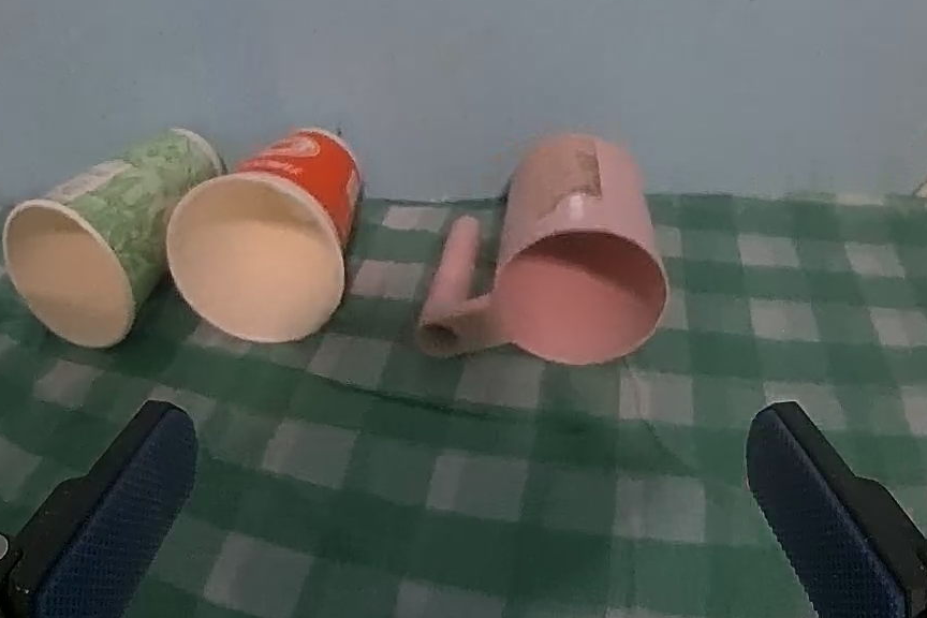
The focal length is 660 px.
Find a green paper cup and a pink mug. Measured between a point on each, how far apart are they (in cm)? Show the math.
Green paper cup: pixel (104, 229), depth ≈ 27.4 cm
Pink mug: pixel (582, 281), depth ≈ 32.8 cm
Gap across the image ≈ 22.7 cm
Depth gap = 32.8 - 27.4 = 5.4 cm
Distance = √(gap across the image² + depth gap²) = √(22.7² + 5.4²) = 23.3 cm
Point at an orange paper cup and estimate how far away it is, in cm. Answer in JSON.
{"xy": [253, 248], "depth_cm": 34.6}
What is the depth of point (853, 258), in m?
0.344
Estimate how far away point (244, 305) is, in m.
0.319
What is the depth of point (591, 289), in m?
0.322
